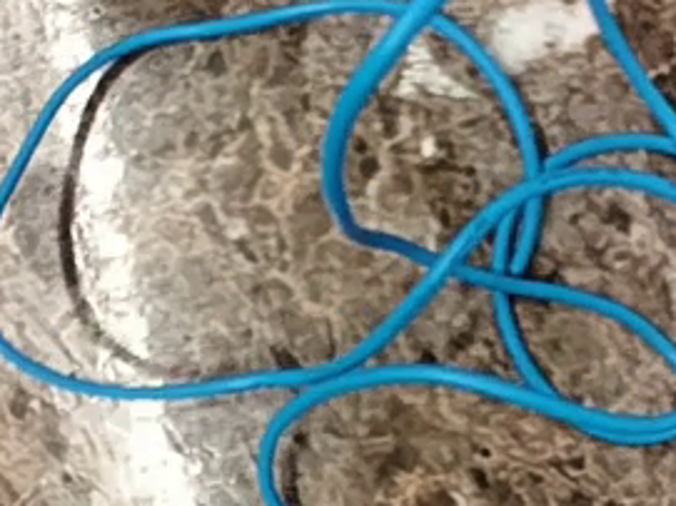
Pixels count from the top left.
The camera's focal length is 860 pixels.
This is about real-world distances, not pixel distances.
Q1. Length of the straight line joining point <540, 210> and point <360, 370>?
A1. approximately 0.029 m

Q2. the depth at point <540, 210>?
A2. approximately 0.100 m

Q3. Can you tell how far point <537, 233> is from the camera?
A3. approximately 0.100 m

